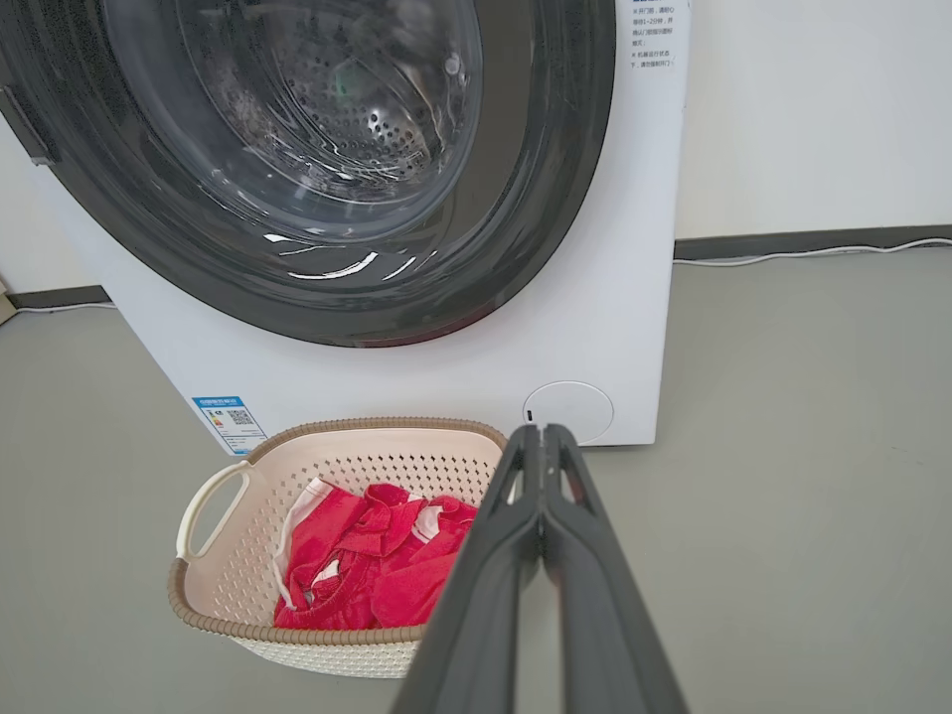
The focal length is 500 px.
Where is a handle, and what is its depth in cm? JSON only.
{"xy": [239, 467], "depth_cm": 50.2}
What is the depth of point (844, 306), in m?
0.79
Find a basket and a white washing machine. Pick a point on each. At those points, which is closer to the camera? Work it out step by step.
Basket: at (425, 454), depth ≈ 54.3 cm
White washing machine: at (355, 179), depth ≈ 43.3 cm
Comparison: 43.3 < 54.3
Answer: white washing machine
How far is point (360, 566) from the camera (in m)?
0.51
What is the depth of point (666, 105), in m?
0.37
